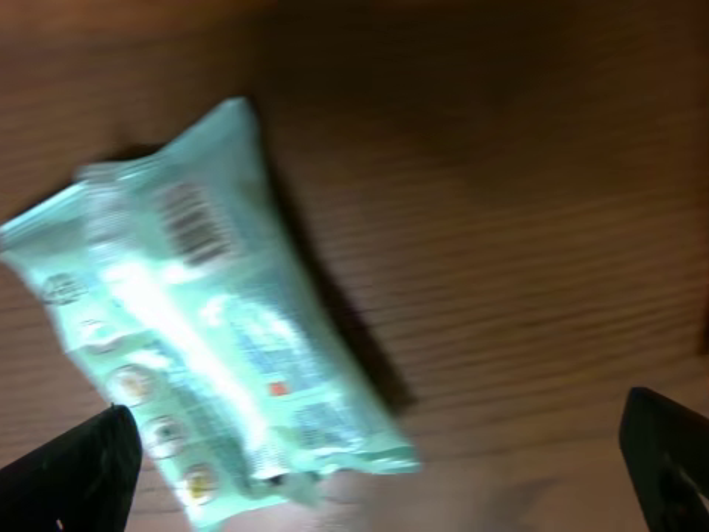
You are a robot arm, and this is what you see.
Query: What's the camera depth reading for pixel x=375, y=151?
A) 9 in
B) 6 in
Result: B
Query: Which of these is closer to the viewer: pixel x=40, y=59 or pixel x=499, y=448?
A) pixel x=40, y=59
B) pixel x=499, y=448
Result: A
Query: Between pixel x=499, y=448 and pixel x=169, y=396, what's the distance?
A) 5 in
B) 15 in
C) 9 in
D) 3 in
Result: A
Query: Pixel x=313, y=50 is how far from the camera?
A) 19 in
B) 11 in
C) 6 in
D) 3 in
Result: C
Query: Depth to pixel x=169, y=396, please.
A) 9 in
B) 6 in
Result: B
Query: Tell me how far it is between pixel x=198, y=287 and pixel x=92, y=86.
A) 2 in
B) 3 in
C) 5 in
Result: B
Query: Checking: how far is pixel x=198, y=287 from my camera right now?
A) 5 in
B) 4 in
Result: A
